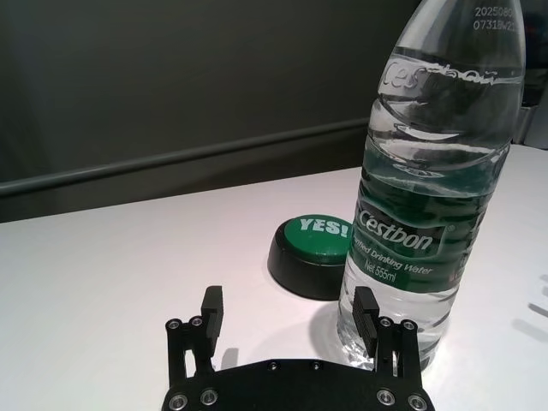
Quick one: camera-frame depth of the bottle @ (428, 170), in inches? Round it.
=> 5 in.
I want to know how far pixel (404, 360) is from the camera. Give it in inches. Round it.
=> 5 in.
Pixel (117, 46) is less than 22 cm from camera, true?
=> Nope.
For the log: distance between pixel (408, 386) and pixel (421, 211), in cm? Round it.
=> 7 cm.
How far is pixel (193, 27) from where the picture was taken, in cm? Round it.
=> 56 cm.
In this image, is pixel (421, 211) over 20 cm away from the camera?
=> Nope.
